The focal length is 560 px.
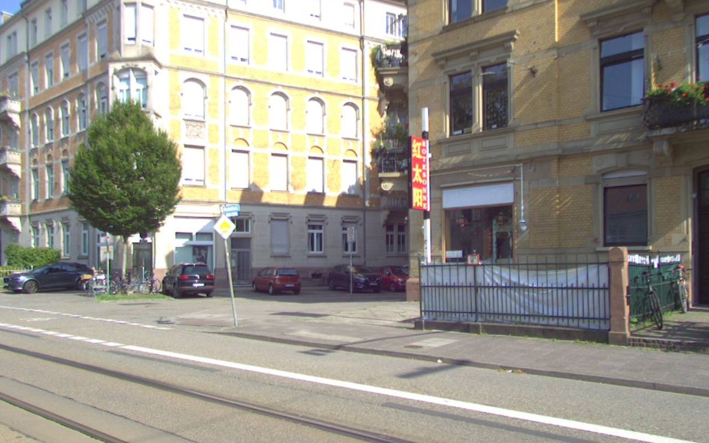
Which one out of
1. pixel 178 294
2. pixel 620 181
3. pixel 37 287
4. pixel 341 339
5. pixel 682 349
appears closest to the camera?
pixel 682 349

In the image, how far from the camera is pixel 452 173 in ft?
60.3

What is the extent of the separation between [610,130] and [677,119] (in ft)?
6.46

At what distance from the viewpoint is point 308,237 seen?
1464 inches

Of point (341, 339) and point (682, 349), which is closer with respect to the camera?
point (682, 349)

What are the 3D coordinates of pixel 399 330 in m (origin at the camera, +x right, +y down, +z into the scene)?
(0.99, 2.37, 12.33)

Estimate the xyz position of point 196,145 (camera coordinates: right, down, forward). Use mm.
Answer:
(-9368, -4398, 33227)

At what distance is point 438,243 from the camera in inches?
728

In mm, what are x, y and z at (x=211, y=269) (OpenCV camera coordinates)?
(-8607, 2831, 33260)

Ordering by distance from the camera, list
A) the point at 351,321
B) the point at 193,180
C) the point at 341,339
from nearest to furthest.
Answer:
the point at 341,339
the point at 351,321
the point at 193,180

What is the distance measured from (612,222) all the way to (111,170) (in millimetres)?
20041

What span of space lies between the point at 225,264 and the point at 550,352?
1053 inches

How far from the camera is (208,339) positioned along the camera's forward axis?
11717mm

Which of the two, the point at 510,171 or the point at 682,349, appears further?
the point at 510,171

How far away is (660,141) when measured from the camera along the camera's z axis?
14.0m

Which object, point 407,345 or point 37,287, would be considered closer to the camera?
point 407,345

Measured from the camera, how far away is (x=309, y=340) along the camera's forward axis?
427 inches

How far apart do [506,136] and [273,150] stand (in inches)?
825

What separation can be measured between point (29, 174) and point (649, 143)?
40484 mm

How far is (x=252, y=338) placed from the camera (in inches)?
452

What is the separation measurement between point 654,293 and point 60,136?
37.4 metres

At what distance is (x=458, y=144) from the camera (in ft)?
59.9

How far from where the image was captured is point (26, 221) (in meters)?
40.3
